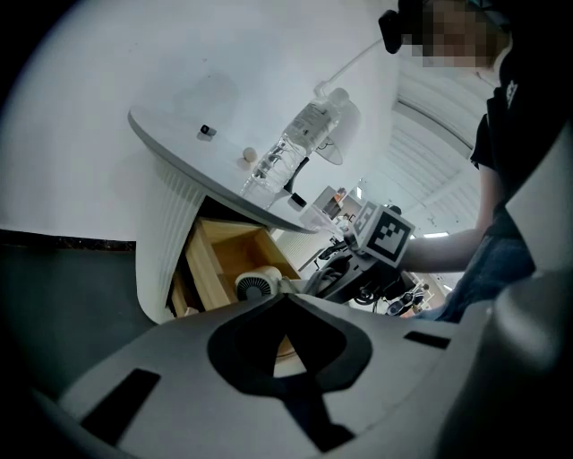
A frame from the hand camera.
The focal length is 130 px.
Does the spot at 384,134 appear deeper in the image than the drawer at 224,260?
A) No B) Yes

B

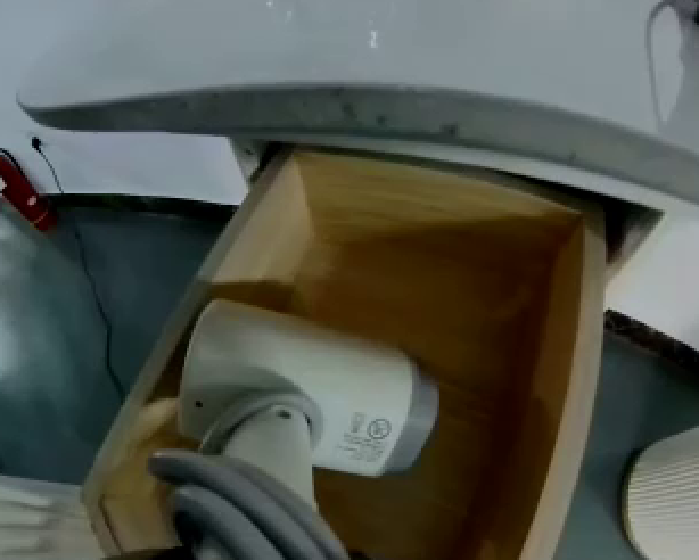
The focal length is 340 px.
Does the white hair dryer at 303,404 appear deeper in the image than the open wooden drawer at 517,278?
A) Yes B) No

B

